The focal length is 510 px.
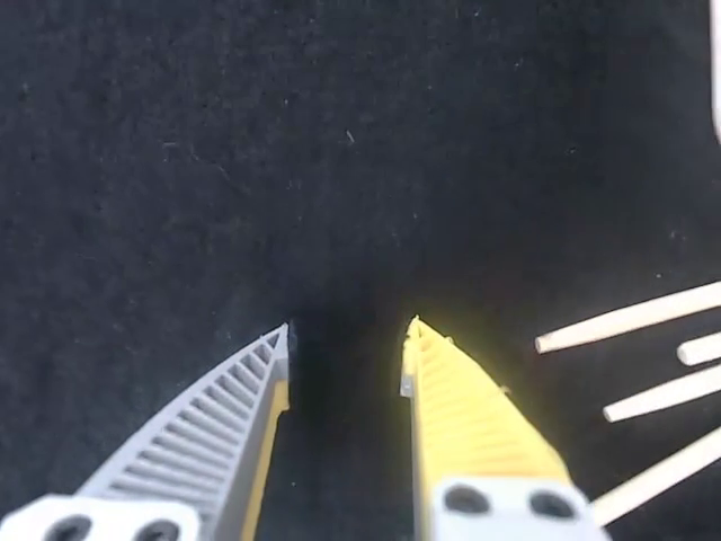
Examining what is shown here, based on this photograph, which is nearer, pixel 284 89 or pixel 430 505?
pixel 430 505

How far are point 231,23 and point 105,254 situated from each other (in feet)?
0.211

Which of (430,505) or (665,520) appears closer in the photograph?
(430,505)

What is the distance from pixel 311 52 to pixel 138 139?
47 millimetres

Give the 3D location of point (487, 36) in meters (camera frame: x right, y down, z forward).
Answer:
(0.035, -0.057, 0.130)

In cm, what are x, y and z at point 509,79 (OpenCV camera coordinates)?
(4.1, -4.7, 13.1)

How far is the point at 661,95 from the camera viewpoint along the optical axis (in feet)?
0.440

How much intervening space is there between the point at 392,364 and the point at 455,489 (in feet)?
0.183

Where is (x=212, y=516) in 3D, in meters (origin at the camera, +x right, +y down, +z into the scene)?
(-0.019, 0.036, 0.074)

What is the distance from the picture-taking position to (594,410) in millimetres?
135

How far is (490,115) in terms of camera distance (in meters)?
0.131

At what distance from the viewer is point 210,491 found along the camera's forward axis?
78 millimetres

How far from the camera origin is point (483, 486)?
76 mm

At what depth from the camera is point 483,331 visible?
13.3 cm

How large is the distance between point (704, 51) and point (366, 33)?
0.296 ft

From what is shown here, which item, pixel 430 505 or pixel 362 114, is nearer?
pixel 430 505

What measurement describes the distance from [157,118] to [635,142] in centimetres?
12.2

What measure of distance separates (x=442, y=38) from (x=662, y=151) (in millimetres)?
65

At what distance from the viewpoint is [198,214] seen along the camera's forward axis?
0.127 metres

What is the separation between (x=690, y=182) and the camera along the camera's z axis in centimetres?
13.5

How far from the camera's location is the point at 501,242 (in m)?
0.132
